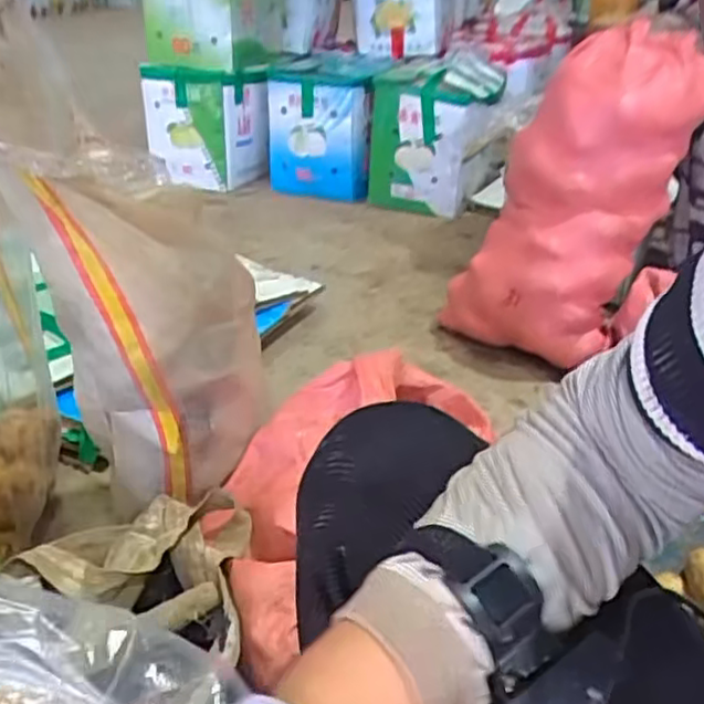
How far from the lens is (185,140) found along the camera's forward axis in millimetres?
1897

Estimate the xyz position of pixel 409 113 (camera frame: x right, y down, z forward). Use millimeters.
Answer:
(168, -697, 2202)

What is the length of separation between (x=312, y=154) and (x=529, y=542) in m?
1.868

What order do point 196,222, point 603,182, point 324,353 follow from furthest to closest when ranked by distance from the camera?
point 324,353, point 603,182, point 196,222

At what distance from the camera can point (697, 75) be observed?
1302 millimetres

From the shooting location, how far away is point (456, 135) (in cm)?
184.8

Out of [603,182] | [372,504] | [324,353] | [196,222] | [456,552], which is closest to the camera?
[456,552]

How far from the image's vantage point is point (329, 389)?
806mm

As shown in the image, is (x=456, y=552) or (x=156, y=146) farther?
(x=156, y=146)

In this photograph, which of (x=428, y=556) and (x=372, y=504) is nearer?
(x=428, y=556)

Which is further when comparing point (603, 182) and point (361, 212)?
point (361, 212)

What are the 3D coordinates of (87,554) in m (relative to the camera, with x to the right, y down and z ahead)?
(-0.249, 0.190, 0.709)

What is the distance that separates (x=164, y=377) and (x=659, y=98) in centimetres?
101.6

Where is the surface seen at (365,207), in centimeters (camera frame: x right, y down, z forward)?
(3.7, -40.1, 208.7)

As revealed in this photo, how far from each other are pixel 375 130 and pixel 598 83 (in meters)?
0.989

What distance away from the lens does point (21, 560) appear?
2.139 ft

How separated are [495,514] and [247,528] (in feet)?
1.409

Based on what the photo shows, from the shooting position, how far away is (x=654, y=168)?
4.262ft

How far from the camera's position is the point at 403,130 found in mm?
2188

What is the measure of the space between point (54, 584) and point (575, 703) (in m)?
0.505

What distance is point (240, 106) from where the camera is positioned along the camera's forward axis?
198.9cm

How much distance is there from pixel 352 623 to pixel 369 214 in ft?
5.965

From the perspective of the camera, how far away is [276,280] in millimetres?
1445
